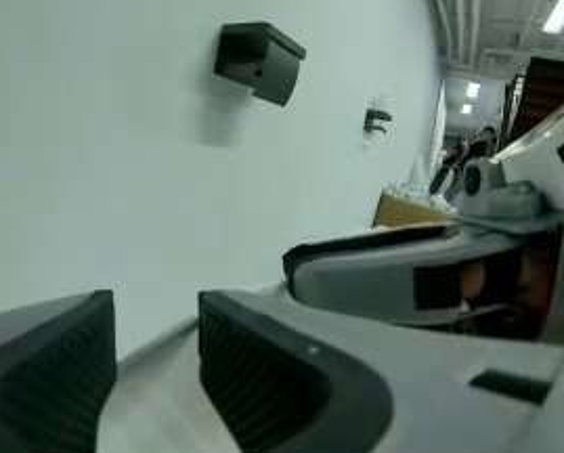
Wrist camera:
**Question:** The spot at x=336, y=160 to the spot at x=323, y=204, how far, in m?
**Answer:** 0.18 metres

**Question:** How far into the scene is the spot at x=422, y=185, counting from the camera, in m?
**Answer:** 3.68 metres

**Question:** Please estimate how far the spot at x=378, y=177 lies from the spot at x=435, y=82. Give it in m.
**Answer:** 3.13 metres

**Question:** Determine whether the spot at x=426, y=9 is positioned at a distance of less than 1.9 metres from the camera. Answer yes or no.
**Answer:** No

**Question:** what is distance between the spot at x=26, y=198 and the spot at x=426, y=9
Give it in m.
**Answer:** 3.58 metres

**Question:** Between the spot at x=435, y=82 and the spot at x=336, y=160, which is further from where the shot was taken?
**Answer:** The spot at x=435, y=82

**Question:** Give the depth of the spot at x=378, y=177 relative to the camera. Give it in m.
**Answer:** 2.16 metres

**Question:** Which is nearer to us in this shot, the spot at x=323, y=204 or the spot at x=26, y=198?
**Answer:** The spot at x=26, y=198

